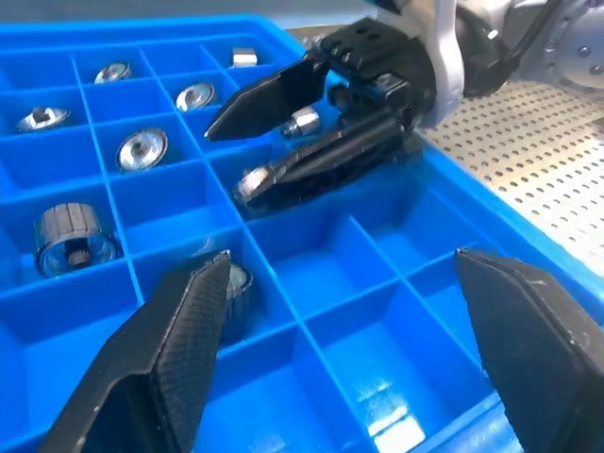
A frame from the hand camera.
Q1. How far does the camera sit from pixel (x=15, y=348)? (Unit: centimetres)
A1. 16

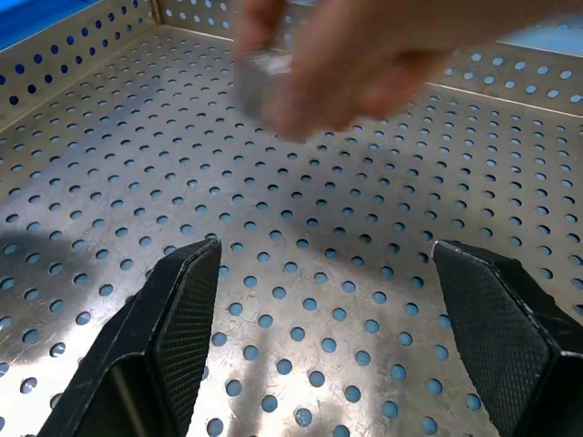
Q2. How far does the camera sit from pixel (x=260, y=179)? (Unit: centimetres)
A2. 22

